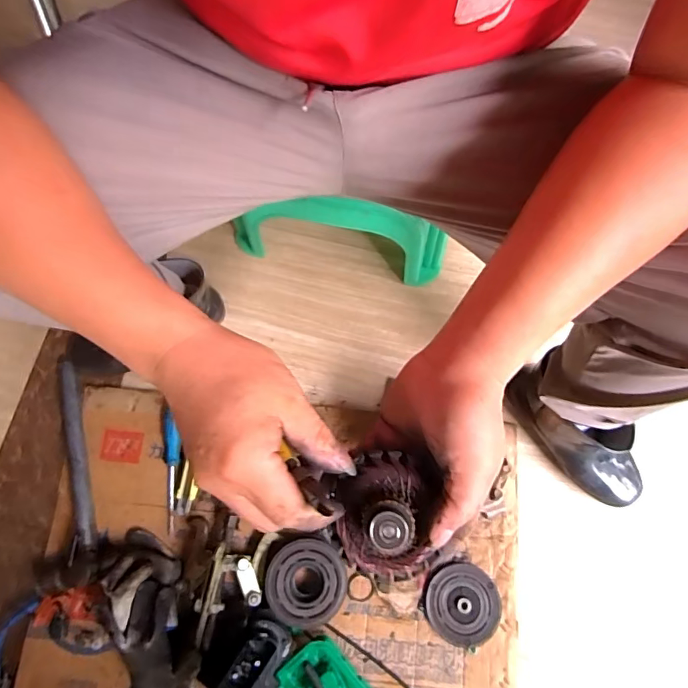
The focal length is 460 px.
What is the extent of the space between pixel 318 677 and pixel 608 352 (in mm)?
561

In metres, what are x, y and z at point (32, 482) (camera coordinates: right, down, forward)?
(-0.485, 0.214, 0.733)

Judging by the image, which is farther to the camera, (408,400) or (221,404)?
(408,400)

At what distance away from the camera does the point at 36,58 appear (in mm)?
352

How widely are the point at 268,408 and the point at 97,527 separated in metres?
0.60

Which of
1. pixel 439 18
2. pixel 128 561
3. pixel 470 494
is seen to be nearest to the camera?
pixel 439 18

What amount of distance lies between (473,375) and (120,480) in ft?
2.12

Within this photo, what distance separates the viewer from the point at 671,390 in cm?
38.8

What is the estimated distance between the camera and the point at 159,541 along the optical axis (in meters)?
0.69

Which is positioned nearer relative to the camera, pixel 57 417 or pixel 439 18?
pixel 439 18

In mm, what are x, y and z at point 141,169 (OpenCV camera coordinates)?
(-163, -142, 367)

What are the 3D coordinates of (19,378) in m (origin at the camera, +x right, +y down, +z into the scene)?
(-0.541, 0.056, 0.777)

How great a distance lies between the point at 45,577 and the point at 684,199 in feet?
2.73

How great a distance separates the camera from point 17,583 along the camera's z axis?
0.71 metres

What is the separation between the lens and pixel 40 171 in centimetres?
25.6

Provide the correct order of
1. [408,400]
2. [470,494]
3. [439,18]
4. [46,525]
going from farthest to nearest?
[46,525] → [408,400] → [470,494] → [439,18]

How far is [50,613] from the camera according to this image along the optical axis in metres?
0.67

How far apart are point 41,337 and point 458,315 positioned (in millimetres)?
775

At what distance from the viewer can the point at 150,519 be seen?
69.7 cm

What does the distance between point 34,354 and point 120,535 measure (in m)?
0.34

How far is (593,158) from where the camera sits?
0.873ft

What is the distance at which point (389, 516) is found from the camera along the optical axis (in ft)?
0.87

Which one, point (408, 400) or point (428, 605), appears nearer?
point (408, 400)
